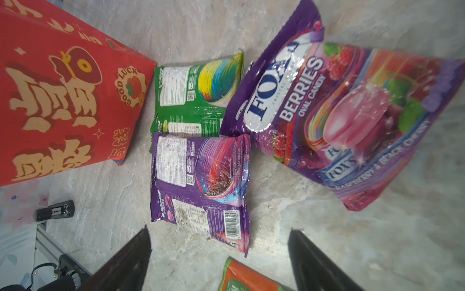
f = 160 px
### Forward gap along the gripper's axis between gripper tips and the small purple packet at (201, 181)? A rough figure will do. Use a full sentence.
For the fingertips to be even with the small purple packet at (201, 181), the arm must advance 9 centimetres.

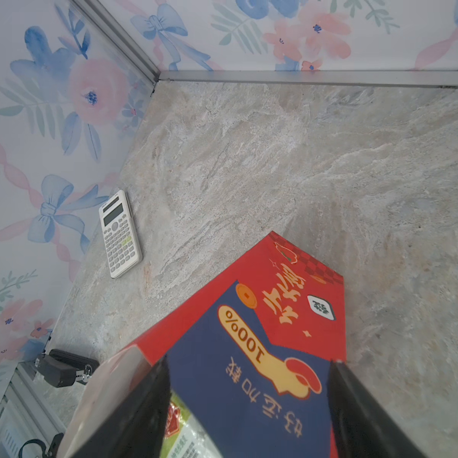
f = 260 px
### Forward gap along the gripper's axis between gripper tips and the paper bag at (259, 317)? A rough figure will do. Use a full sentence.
For the fingertips to be even with the paper bag at (259, 317), the arm must advance 7 centimetres.

